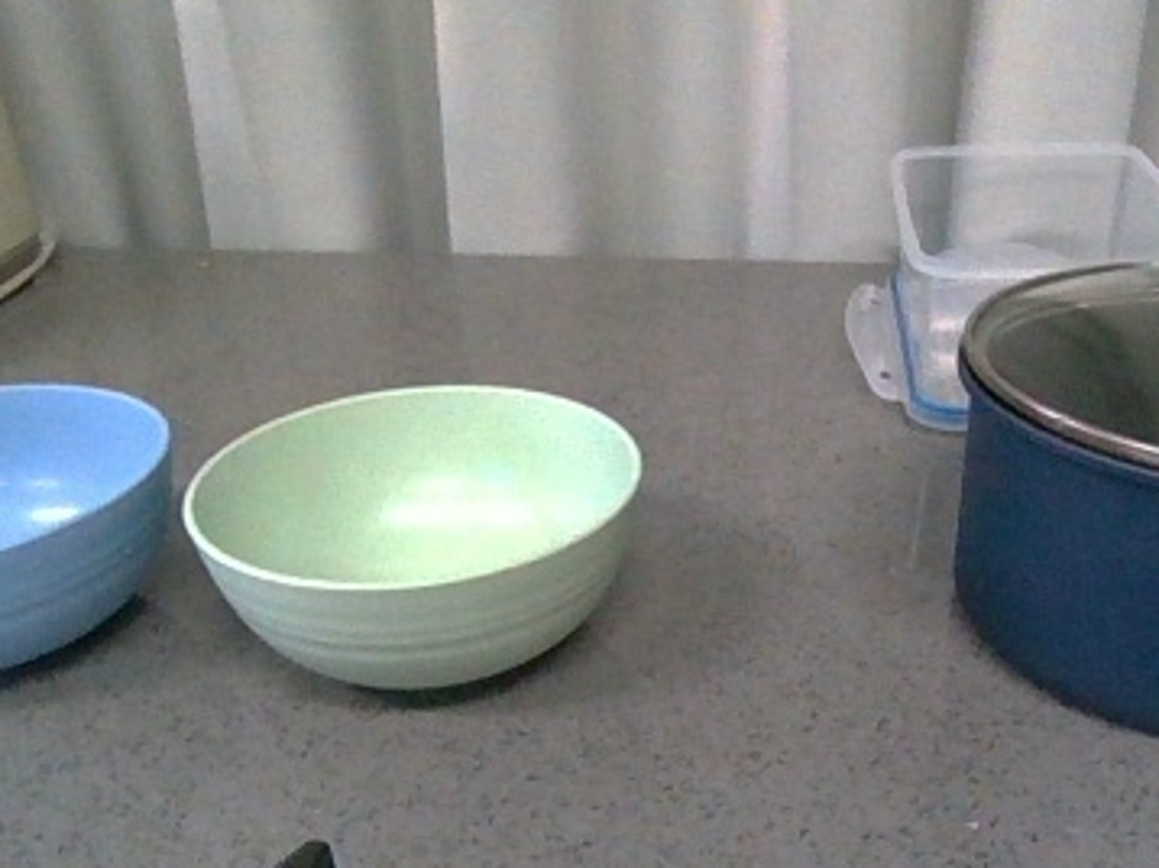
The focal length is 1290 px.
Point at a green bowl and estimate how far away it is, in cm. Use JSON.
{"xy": [403, 539], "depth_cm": 44.8}
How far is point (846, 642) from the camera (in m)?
0.417
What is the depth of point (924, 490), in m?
0.514
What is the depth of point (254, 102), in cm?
73.1
